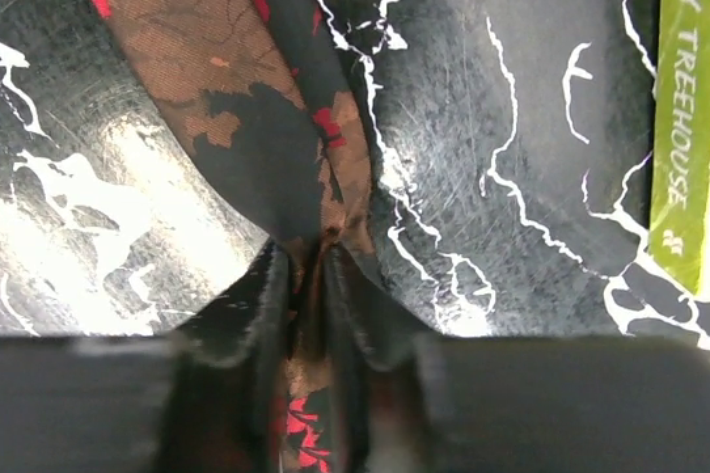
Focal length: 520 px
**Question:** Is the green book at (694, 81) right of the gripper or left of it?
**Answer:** right

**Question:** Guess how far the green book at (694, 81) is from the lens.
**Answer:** approx. 4.6 inches

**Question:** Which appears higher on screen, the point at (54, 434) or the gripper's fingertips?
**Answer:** the gripper's fingertips

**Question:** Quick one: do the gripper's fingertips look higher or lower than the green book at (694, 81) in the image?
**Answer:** lower

